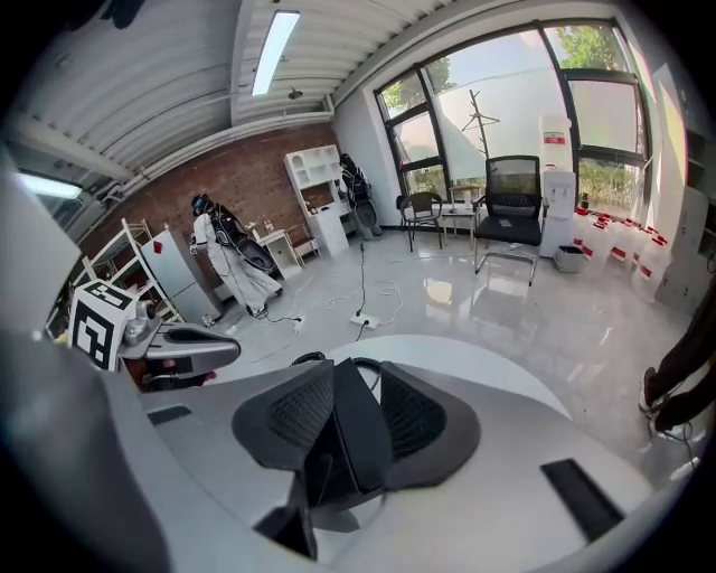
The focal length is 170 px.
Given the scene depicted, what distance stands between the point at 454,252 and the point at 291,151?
3170 millimetres

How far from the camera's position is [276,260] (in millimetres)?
2816

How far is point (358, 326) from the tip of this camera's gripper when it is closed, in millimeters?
1197

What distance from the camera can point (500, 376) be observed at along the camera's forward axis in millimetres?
178

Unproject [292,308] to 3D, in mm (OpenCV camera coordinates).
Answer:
(-749, 251, 1776)

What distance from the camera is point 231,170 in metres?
2.060

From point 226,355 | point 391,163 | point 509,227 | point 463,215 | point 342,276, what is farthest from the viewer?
point 391,163

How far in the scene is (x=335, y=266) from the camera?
7.835ft

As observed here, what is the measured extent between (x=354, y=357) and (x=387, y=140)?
10.833 feet

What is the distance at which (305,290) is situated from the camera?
2041mm

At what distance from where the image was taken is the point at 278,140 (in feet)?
7.513

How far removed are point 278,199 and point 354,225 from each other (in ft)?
5.296

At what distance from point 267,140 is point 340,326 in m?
3.316

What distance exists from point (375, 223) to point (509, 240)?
2106mm

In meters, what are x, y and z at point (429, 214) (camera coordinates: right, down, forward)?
(0.897, -0.940, 2.064)

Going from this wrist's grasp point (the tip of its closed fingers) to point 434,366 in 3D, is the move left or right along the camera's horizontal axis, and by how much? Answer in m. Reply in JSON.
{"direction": "right", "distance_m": 0.117}

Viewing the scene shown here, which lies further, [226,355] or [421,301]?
[421,301]

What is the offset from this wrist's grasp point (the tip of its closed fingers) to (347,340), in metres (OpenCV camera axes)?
(-0.091, 0.345, 1.078)

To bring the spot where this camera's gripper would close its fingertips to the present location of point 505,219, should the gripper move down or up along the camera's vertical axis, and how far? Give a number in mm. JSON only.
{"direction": "up", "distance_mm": 588}

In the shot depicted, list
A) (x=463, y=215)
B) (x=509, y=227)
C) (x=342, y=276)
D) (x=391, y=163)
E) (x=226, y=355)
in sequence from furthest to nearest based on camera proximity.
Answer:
(x=391, y=163) → (x=342, y=276) → (x=463, y=215) → (x=509, y=227) → (x=226, y=355)

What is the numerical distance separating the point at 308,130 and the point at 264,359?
12.373ft

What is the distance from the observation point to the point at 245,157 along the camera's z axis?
2113 mm

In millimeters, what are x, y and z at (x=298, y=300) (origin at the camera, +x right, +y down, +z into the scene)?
(-727, 175, 1893)

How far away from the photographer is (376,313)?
4.388ft

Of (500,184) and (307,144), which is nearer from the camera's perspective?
(500,184)

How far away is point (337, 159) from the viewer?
2759 mm

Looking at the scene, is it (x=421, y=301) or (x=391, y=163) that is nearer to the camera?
(x=421, y=301)
